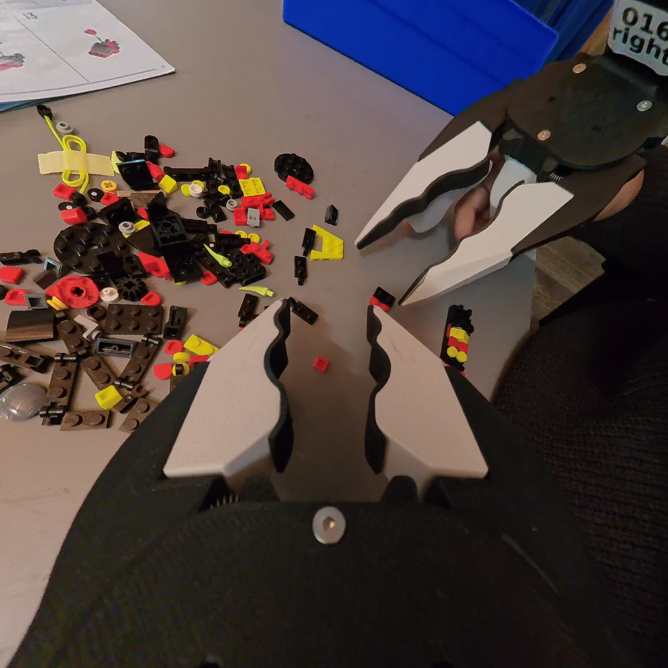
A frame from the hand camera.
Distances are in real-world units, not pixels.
<question>Distance between the spot at pixel [133, 382] and the spot at pixel [414, 42] please</question>
<answer>The 3D distance between the spot at pixel [133, 382] and the spot at pixel [414, 42] comes to 42.4 cm.</answer>
<question>How much farther from the viewer is the spot at pixel [414, 42] than the spot at pixel [27, 60]?</question>
<answer>From the camera, the spot at pixel [414, 42] is more distant than the spot at pixel [27, 60] by 12.4 cm.</answer>
<question>What's the range from the camera to the spot at pixel [385, 399]?</question>
<answer>The spot at pixel [385, 399] appears at a camera distance of 8.1 cm.</answer>
<question>Camera distance of the spot at pixel [19, 63]?</question>
<answer>From the lens, the spot at pixel [19, 63] is about 17.9 cm away.</answer>
